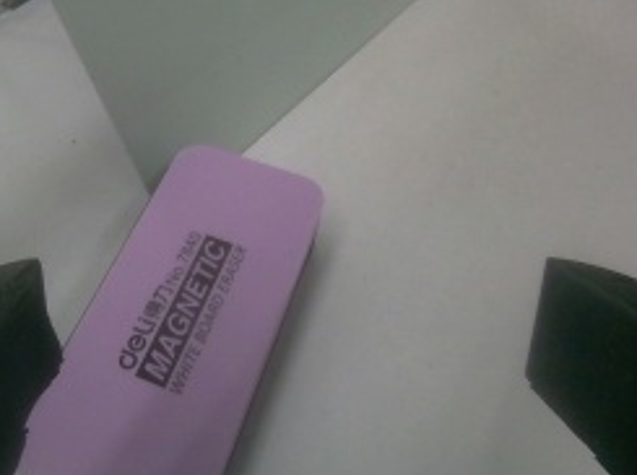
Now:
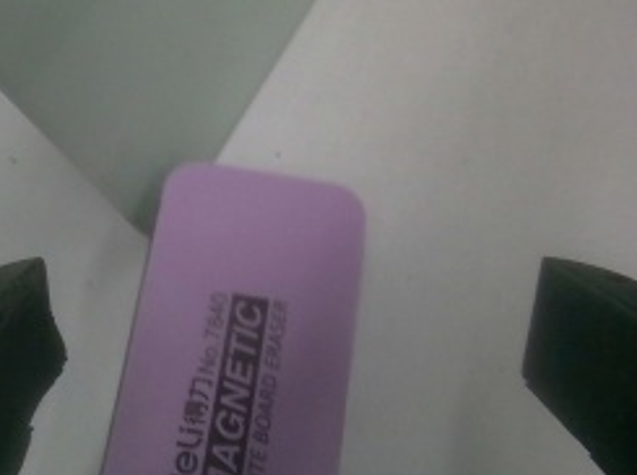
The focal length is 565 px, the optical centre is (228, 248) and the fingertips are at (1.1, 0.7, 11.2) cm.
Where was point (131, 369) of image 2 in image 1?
[112, 273]
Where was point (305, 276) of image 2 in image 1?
[265, 233]
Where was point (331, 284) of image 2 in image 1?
[284, 242]
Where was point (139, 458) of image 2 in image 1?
[100, 332]
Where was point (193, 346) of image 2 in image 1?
[166, 264]
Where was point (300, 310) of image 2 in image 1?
[255, 256]
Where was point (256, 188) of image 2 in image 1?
[243, 168]
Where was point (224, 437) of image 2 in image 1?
[171, 331]
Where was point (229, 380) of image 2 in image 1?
[186, 292]
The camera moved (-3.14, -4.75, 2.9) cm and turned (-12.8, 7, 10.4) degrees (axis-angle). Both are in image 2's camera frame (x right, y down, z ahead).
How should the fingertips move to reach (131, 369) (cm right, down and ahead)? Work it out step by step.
Same point in image 1: (112, 273)
Lens distortion: small
With the camera's turn undone = (112, 273) rotated by (12.8, -7, -10.4) degrees = (31, 173)
Shift in y = 173 − 369 = -196 px
Pixels from centre = 173 − 248 = -75 px
Depth = (focal length × move down − pixels from centre × move ahead) / shift = (565 × (-4.75) − (-75) × 2.9) / (-196) = (-2683.75 − (-217.5)) / (-196) = -2466.25 / (-196) = 12.6 cm
Right of the camera = (x − centre x) × depth / focal length = (131 − 228) × 12.6 / 565 = -2.2 cm
Down from the camera = (y − centre y) × depth / focal length = (369 − 248) × 12.6 / 565 = 2.7 cm
Offset = (right, down, depth) − fingertips = (-2.2, 2.7, 12.6) − (1.1, 0.7, 11.2) = (-3.3, 2.0, 1.4) cm
Between the fingers? no
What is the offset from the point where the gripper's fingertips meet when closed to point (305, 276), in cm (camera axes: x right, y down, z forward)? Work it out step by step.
Same point in image 1: (265, 233)
Lens distortion: small
With the camera's turn undone = (265, 233) rotated by (12.8, -7, -10.4) degrees = (181, 104)
Shift in y = 104 − 276 = -172 px
Pixels from centre = 104 − 248 = -144 px
Depth = (focal length × move down − pixels from centre × move ahead) / shift = (565 × (-4.75) − (-144) × 2.9) / (-172) = (-2683.75 − (-417.6)) / (-172) = -2266.15 / (-172) = 13.2 cm
Right of the camera = (x − centre x) × depth / focal length = (305 − 228) × 13.2 / 565 = 1.8 cm
Down from the camera = (y − centre y) × depth / focal length = (276 − 248) × 13.2 / 565 = 0.7 cm
Offset = (right, down, depth) − fingertips = (1.8, 0.7, 13.2) − (1.1, 0.7, 11.2) = (0.7, 0.0, 2.0) cm
Between the fingers? no
